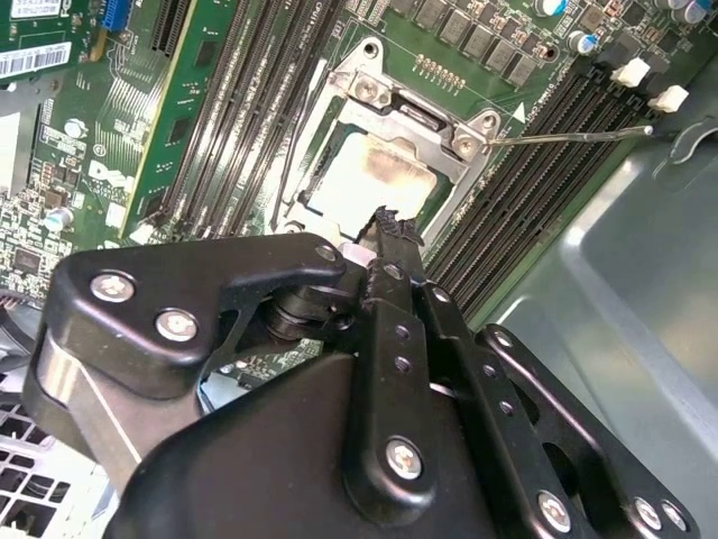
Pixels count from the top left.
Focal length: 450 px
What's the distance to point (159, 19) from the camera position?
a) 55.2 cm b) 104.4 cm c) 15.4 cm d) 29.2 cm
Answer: c)
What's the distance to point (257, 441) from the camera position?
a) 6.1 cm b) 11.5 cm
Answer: a)
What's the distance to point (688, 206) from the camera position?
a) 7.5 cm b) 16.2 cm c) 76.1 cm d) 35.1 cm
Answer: b)
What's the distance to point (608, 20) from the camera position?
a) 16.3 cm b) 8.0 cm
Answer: a)
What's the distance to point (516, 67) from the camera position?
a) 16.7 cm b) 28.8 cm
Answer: a)
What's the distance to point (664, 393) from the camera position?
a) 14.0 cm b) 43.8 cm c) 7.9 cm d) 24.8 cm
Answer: a)
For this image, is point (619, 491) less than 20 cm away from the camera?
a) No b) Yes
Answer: b)
